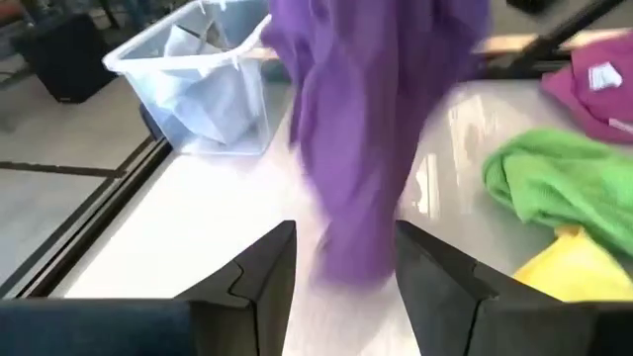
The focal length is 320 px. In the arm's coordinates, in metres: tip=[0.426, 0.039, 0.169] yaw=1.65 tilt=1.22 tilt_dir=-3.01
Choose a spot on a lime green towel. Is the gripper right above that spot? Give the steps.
Lime green towel: pixel (557, 176)
Where the gripper would land: below the image
Gap right in the image ~ 0.178 m
Gap up in the image ~ 0.138 m
Image right, in the arm's axes = (cos(yaw), sin(yaw)) = (cos(1.65), sin(1.65)) = (-0.079, 0.997)
Image up, in the arm's axes = (-sin(yaw), cos(yaw)) = (-0.997, -0.079)
Move = gap right * image right + gap up * image up = 0.178 * (-0.079, 0.997) + 0.138 * (-0.997, -0.079) = (-0.152, 0.167) m
Target = tip + move = (0.426, 0.039) + (-0.152, 0.167) = (0.274, 0.206) m
Length of the move = sqrt((-0.152)**2 + 0.167**2) = 0.226 m
Lined up (within 0.02 m)? 0.226 >= 0.02, so no
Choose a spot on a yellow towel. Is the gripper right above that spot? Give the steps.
Yellow towel: pixel (575, 272)
Where the gripper would land: below the image
Gap right in the image ~ 0.164 m
Gap up in the image ~ 0.068 m
Image right, in the arm's axes = (cos(yaw), sin(yaw)) = (cos(1.65), sin(1.65)) = (-0.079, 0.997)
Image up, in the arm's axes = (-sin(yaw), cos(yaw)) = (-0.997, -0.079)
Move = gap right * image right + gap up * image up = 0.164 * (-0.079, 0.997) + 0.068 * (-0.997, -0.079) = (-0.081, 0.158) m
Target = tip + move = (0.426, 0.039) + (-0.081, 0.158) = (0.345, 0.197) m
Length of the move = sqrt((-0.081)**2 + 0.158**2) = 0.178 m
Lined up (within 0.02 m)? 0.178 >= 0.02, so no
